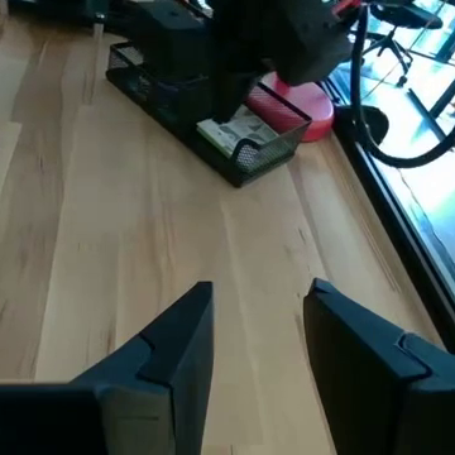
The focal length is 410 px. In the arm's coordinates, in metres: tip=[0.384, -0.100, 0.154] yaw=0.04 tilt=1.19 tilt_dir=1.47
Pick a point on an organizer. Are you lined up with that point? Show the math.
Organizer: at (175, 103)
Going straight down, the gripper lands: below the picture
Error right in the picture ~ -0.028 m
Error up in the picture ~ 0.305 m
Picture right, in the arm's axes = (cos(yaw), sin(yaw)) = (cos(0.04), sin(0.04)) = (0.999, 0.040)
Picture up, in the arm's axes = (-sin(yaw), cos(yaw)) = (-0.040, 0.999)
Move = error right * picture right + error up * picture up = -0.028 * (0.999, 0.040) + 0.305 * (-0.040, 0.999) = (-0.040, 0.304) m
Goal = tip + move = (0.384, -0.100) + (-0.040, 0.304) = (0.344, 0.204) m
Distance to move = sqrt((-0.040)**2 + 0.304**2) = 0.307 m
Lined up (within 0.02 m)? 0.307 >= 0.02, so no
